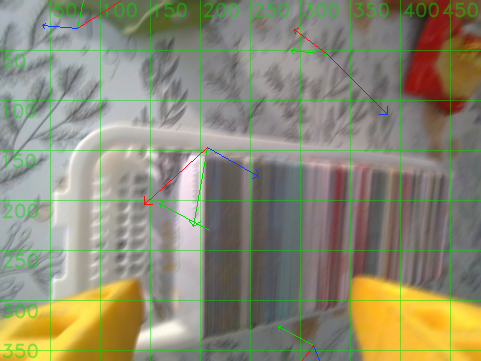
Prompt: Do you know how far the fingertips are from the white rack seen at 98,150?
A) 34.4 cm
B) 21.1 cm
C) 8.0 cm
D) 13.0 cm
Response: C) 8.0 cm

